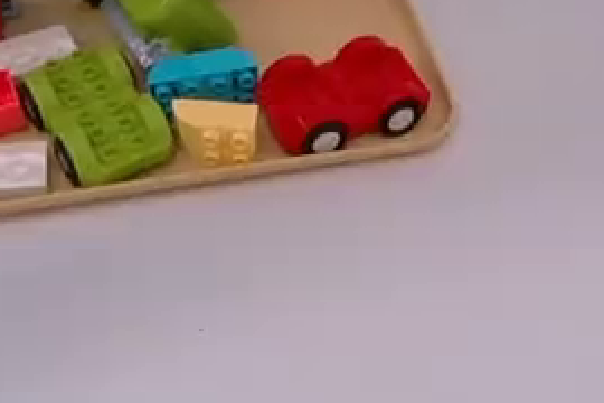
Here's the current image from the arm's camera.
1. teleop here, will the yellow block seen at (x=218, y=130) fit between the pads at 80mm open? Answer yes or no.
Yes.
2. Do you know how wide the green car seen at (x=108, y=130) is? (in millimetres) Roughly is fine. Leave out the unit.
55
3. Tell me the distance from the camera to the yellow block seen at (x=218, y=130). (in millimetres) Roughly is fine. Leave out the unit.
479
